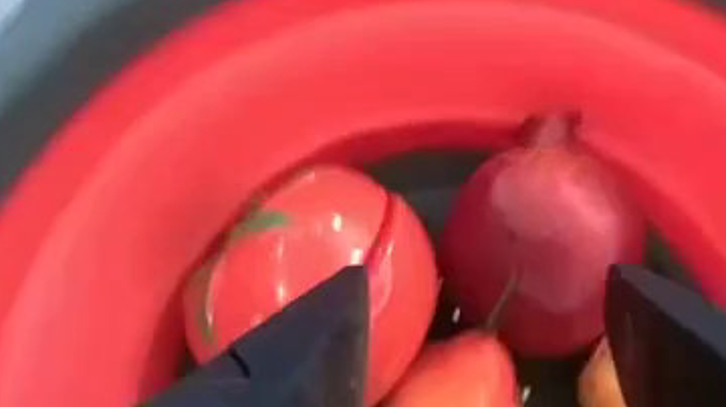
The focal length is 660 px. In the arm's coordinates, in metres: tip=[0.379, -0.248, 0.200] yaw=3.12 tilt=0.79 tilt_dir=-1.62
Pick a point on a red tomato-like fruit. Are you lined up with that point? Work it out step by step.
Red tomato-like fruit: pixel (329, 222)
Spot straight below the gripper: (484, 344)
Error right in the image ≈ -0.032 m
Error up in the image ≈ 0.021 m
Image right, in the arm's axes = (cos(yaw), sin(yaw)) = (cos(3.12), sin(3.12)) = (-1.000, 0.022)
Image up, in the arm's axes = (-sin(yaw), cos(yaw)) = (-0.022, -1.000)
Move = error right × image right + error up × image up = -0.032 × (-1.000, 0.022) + 0.021 × (-0.022, -1.000) = (0.032, -0.022) m
New position = tip + move = (0.379, -0.248) + (0.032, -0.022) = (0.411, -0.270) m
Distance to move = √(0.032² + (-0.022)²) = 0.039 m
Lined up (within 0.02 m)? 0.039 ≥ 0.02, so no
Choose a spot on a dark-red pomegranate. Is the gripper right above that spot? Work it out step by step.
Dark-red pomegranate: pixel (545, 222)
Spot straight below the gripper: (484, 344)
Error right in the image ≈ 0.013 m
Error up in the image ≈ 0.022 m
Image right, in the arm's axes = (cos(yaw), sin(yaw)) = (cos(3.12), sin(3.12)) = (-1.000, 0.022)
Image up, in the arm's axes = (-sin(yaw), cos(yaw)) = (-0.022, -1.000)
Move = error right × image right + error up × image up = 0.013 × (-1.000, 0.022) + 0.022 × (-0.022, -1.000) = (-0.013, -0.022) m
New position = tip + move = (0.379, -0.248) + (-0.013, -0.022) = (0.366, -0.270) m
Distance to move = √((-0.013)² + (-0.022)²) = 0.026 m
Lined up (within 0.02 m)? 0.026 ≥ 0.02, so no
